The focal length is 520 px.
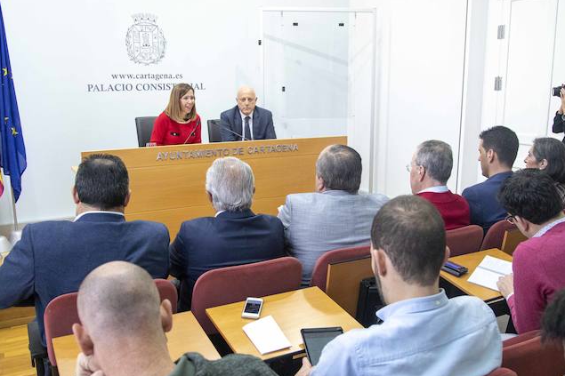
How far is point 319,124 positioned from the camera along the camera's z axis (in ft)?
20.8

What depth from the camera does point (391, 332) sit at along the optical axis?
49.3 inches

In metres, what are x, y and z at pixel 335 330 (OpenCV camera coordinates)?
(0.19, 0.51, 1.83)

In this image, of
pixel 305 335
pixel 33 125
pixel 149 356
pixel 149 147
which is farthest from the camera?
pixel 33 125

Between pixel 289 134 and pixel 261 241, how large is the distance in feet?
12.6

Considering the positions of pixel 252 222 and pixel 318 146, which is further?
pixel 318 146

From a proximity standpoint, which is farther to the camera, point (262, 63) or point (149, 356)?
point (262, 63)

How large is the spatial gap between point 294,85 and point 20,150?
9.98 feet

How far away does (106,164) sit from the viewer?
2222mm

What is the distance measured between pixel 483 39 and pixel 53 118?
4.36m

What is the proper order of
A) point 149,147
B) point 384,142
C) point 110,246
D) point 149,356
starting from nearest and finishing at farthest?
point 149,356
point 110,246
point 149,147
point 384,142

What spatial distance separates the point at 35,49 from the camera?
526cm

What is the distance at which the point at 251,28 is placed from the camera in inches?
244

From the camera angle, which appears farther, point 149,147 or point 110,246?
point 149,147

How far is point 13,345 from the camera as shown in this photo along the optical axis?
132 inches

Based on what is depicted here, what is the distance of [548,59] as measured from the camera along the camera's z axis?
439 cm

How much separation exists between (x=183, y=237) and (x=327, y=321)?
0.83 meters

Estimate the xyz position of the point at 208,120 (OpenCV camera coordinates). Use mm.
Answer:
(-765, -701, 5470)

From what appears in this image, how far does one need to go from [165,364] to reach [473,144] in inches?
184

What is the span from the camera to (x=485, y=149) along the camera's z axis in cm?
320

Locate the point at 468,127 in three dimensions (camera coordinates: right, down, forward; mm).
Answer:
(1840, -597, 5108)

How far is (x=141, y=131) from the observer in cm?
493

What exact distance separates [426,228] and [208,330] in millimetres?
1245
